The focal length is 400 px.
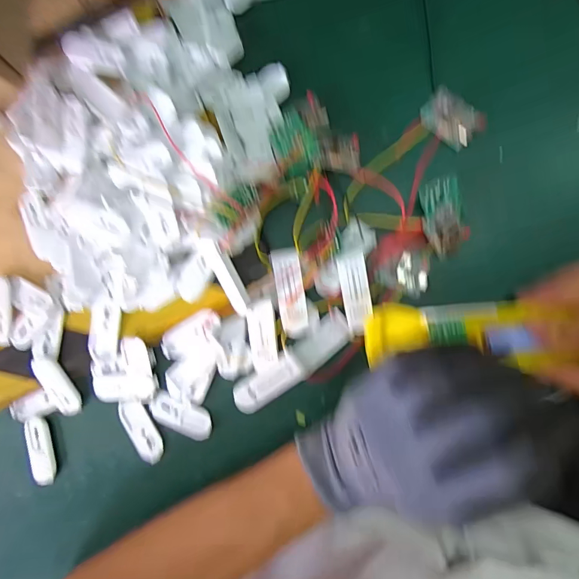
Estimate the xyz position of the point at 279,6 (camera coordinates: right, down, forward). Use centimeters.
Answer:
(-0.7, -21.2, 30.2)

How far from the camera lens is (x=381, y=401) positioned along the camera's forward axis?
0.683ft

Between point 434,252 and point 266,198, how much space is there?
0.429 ft

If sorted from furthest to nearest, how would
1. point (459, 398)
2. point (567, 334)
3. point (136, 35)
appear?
1. point (136, 35)
2. point (567, 334)
3. point (459, 398)

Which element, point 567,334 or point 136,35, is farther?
point 136,35

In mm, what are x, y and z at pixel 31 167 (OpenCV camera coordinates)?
(-191, -90, 297)

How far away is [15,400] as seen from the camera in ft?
1.038

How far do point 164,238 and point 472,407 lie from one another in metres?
0.215

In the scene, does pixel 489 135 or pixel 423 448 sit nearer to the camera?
pixel 423 448

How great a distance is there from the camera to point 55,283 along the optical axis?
0.297 metres

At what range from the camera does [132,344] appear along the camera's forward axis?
0.300 m

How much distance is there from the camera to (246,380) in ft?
0.989

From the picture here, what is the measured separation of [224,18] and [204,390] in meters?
0.281

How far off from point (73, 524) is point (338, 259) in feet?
0.973

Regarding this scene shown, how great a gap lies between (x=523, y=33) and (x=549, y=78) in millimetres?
39

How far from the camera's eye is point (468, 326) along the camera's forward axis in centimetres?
27.4

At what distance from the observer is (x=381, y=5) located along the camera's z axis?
294 millimetres

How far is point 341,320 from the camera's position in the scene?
0.300m

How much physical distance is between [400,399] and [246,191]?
0.172 m

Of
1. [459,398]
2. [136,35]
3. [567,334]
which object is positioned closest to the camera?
[459,398]

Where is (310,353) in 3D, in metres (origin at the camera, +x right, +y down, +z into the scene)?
(0.016, 0.047, 0.299)

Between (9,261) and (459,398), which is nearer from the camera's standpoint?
(459,398)

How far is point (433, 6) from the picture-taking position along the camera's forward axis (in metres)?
0.296
